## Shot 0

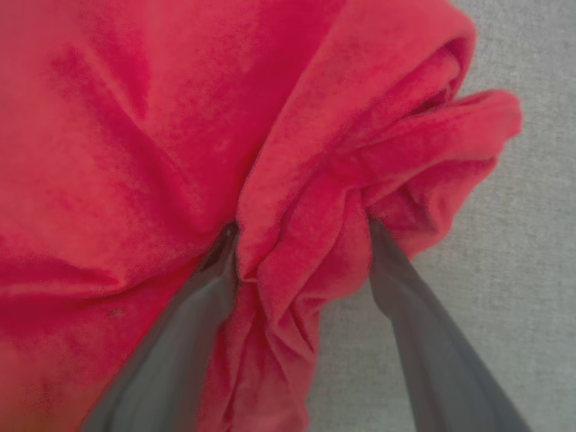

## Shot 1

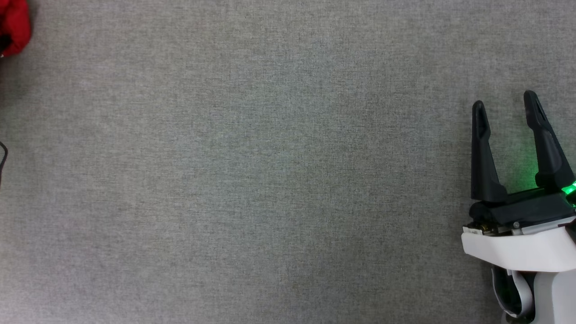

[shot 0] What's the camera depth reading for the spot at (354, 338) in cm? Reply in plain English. Looks like 9.8cm.
